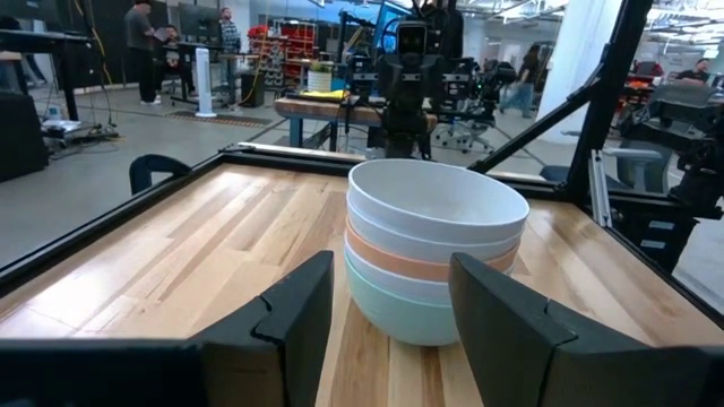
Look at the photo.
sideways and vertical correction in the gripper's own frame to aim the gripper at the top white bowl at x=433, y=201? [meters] right by 0.058; down by 0.065
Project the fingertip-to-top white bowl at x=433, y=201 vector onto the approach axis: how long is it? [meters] 0.250
